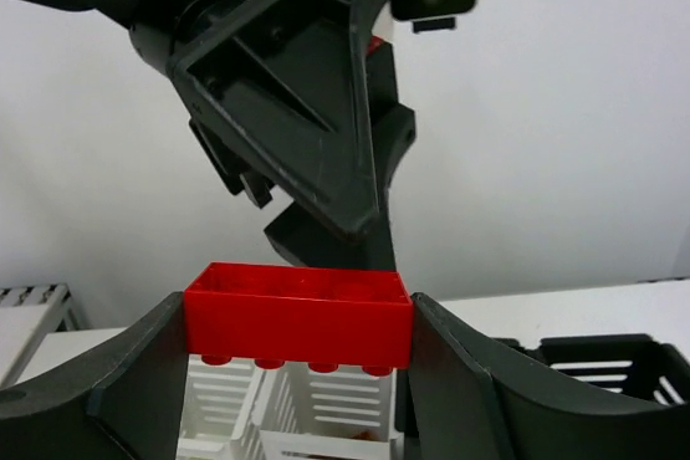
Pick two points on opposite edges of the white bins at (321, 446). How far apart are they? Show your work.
Actual span ≈ 7.3 cm
Edges: (264, 446), (391, 446)
Span in pixels = 391 - 264 = 127 px
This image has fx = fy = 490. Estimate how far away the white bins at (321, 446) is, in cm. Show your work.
Depth = focal length · actual span / span in pixels = 490 · 7.3 / 127 = 28.2 cm
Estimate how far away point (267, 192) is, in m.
0.238
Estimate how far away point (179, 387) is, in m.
0.128
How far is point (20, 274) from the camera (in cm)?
61.2
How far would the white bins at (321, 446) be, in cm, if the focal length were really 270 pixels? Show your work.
Depth = focal length · actual span / span in pixels = 270 · 7.3 / 127 = 15.5 cm
